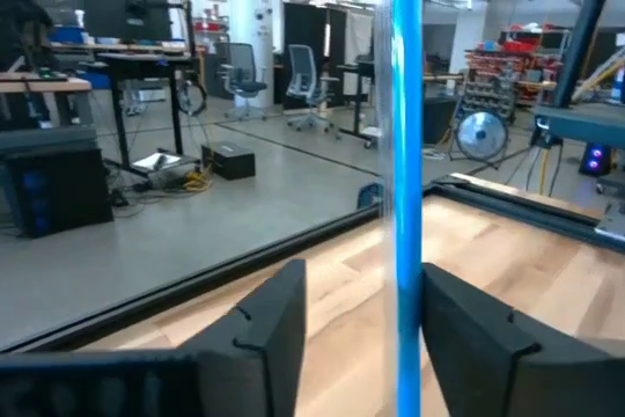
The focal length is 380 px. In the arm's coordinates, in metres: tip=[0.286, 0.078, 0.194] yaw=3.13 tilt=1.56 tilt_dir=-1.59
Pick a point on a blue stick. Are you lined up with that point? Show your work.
Blue stick: at (410, 272)
Going straight down, the gripper lands: below the picture
Error right in the picture ≈ 0.009 m
Error up in the picture ≈ -0.011 m, after correcting for the viewing angle (in raw pixels, the point is above the landing spot)
Picture right, in the arm's axes = (cos(yaw), sin(yaw)) = (cos(3.13), sin(3.13)) = (-1.000, 0.012)
Picture up, in the arm's axes = (-sin(yaw), cos(yaw)) = (-0.012, -1.000)
Move = error right × picture right + error up × picture up = 0.009 × (-1.000, 0.012) + (-0.011) × (-0.012, -1.000) = (-0.009, 0.011) m
Goal = tip + move = (0.286, 0.078) + (-0.009, 0.011) = (0.277, 0.089) m
Distance to move = √((-0.009)² + 0.011²) = 0.014 m
Lined up (within 0.02 m)? 0.014 < 0.02, so yes
